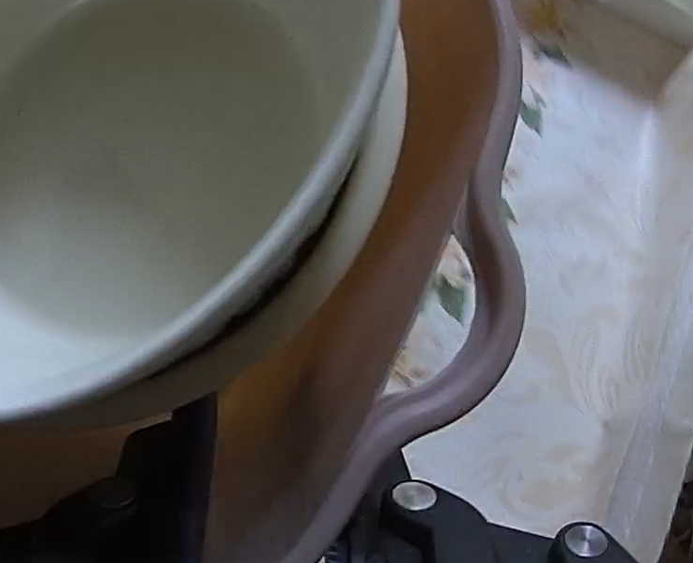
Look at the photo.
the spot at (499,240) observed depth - 8.6 cm
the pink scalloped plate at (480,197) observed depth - 8.8 cm
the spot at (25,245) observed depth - 10.5 cm
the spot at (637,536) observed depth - 15.2 cm
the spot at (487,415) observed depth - 20.0 cm
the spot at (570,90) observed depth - 24.2 cm
